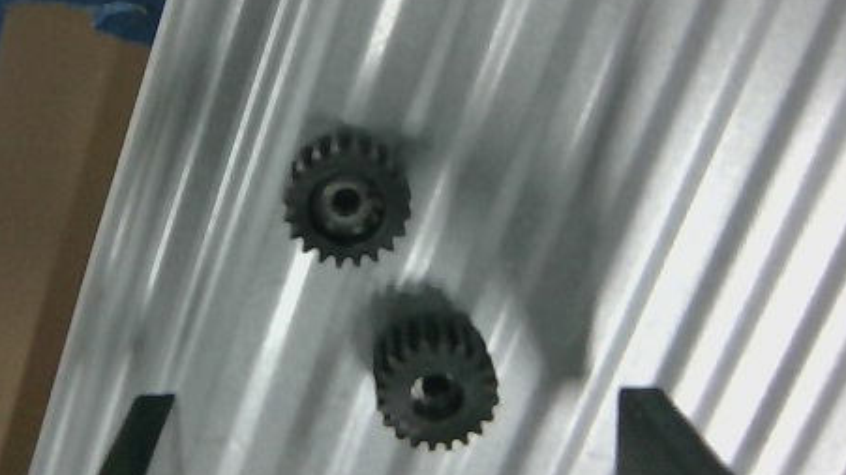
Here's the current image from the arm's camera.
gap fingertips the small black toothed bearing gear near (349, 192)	0.05 m
